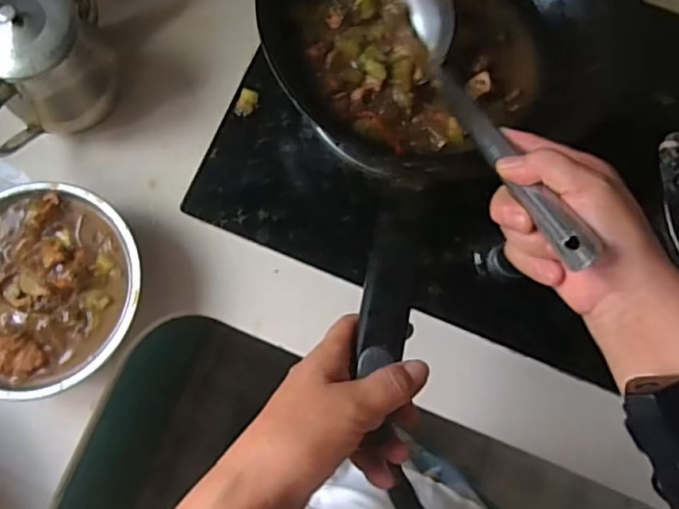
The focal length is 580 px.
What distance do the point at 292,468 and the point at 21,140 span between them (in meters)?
0.434

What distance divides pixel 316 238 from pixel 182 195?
5.77 inches

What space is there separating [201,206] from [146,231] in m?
0.061

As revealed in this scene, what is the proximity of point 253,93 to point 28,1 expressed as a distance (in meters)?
0.226

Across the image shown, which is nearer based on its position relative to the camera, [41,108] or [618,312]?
[618,312]

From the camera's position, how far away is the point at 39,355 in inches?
20.25

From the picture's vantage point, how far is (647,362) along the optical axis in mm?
346

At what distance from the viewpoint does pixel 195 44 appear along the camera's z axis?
629 mm

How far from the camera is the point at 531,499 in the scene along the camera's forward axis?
122.8 centimetres

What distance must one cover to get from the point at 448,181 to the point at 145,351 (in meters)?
0.621

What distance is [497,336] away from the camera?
0.585m

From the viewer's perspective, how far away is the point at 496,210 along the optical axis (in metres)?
0.379

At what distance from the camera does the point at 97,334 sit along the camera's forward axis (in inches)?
20.65

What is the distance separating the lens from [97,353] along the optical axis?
1.684 feet

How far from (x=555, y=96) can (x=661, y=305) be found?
27.8 cm

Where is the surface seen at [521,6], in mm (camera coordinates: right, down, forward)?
(177, -244, 552)

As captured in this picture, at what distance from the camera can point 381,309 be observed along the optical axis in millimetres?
385

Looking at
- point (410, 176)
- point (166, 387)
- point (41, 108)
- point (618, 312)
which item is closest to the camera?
point (618, 312)

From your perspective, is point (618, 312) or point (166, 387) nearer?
point (618, 312)

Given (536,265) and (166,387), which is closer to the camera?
(536,265)

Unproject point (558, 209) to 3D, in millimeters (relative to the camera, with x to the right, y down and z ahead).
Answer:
(128, -29, 349)

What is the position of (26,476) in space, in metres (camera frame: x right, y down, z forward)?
(-0.289, 0.201, 0.551)

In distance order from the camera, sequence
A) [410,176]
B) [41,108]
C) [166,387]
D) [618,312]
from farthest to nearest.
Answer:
[166,387] > [41,108] > [410,176] > [618,312]
